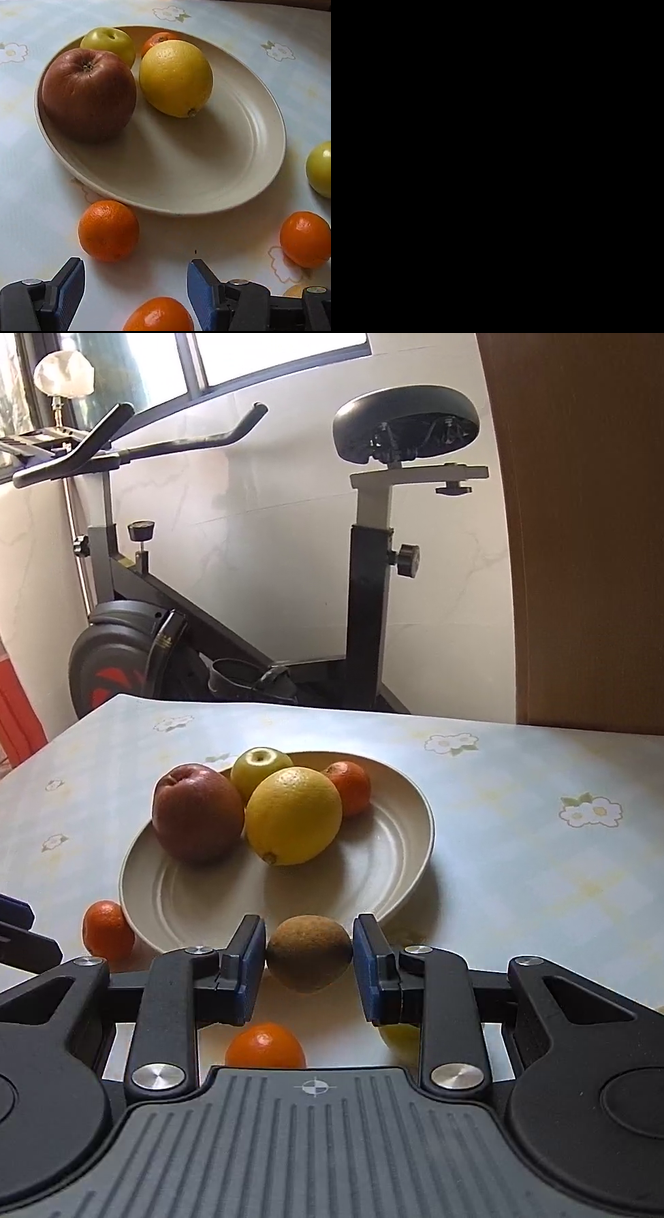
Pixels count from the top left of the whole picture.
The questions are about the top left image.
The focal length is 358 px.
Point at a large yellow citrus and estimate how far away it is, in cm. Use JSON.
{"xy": [175, 77], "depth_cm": 24.3}
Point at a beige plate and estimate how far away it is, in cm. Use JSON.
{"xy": [189, 165], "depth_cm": 26.3}
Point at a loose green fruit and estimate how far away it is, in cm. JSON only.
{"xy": [329, 169], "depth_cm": 25.0}
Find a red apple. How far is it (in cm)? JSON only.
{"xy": [88, 96], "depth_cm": 21.6}
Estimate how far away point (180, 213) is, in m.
0.211
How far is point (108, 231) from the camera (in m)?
0.194
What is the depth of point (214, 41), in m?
0.372
